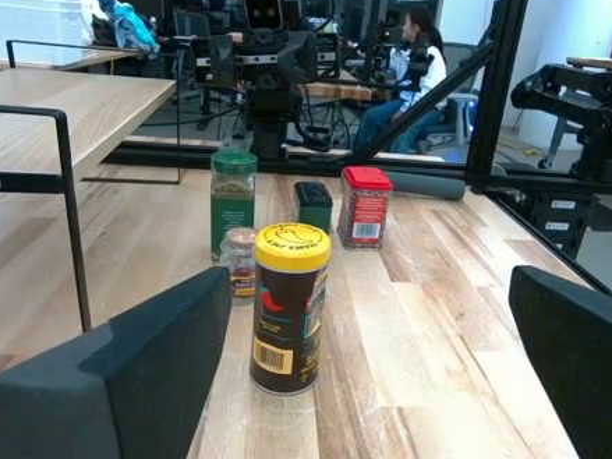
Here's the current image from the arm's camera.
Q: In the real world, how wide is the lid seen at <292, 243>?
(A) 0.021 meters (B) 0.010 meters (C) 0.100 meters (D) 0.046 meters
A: D
